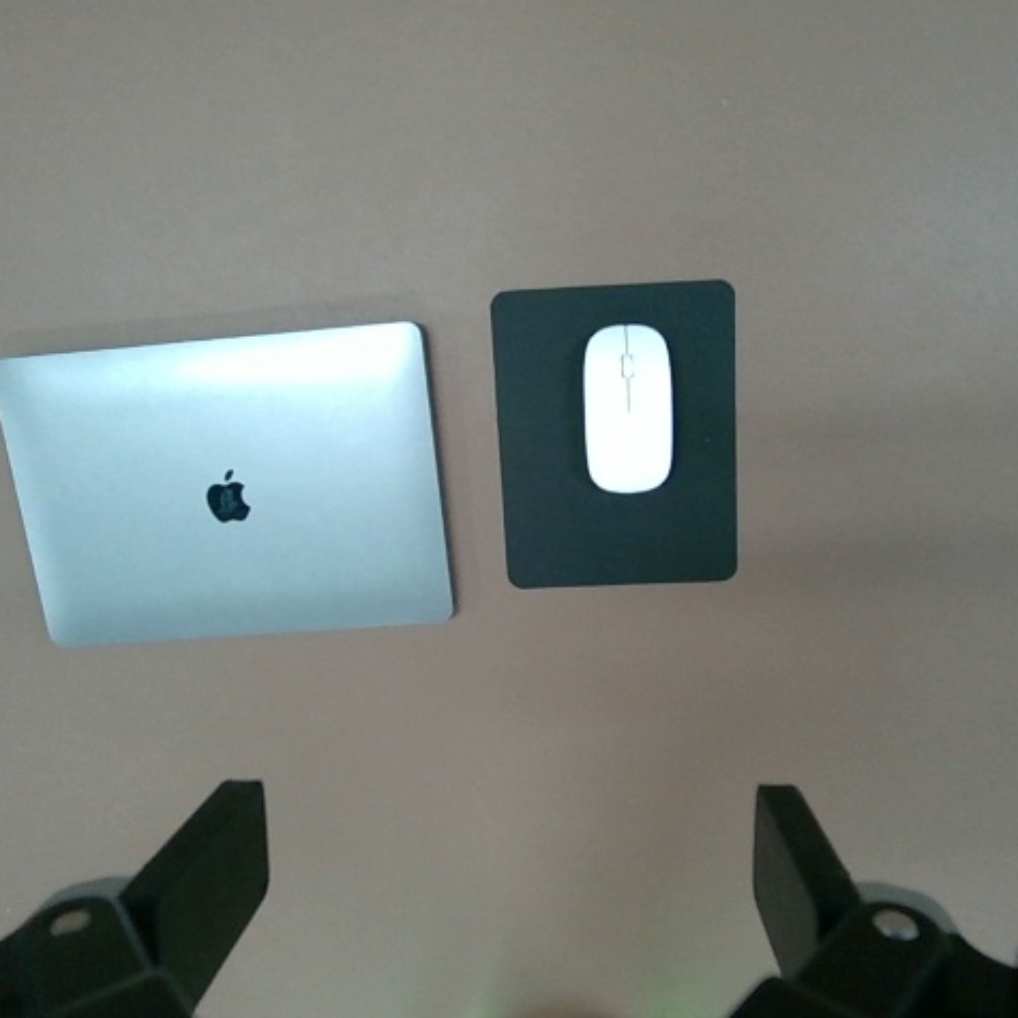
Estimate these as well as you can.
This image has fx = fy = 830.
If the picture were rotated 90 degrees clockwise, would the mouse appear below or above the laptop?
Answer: below
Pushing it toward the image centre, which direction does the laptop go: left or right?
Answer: right
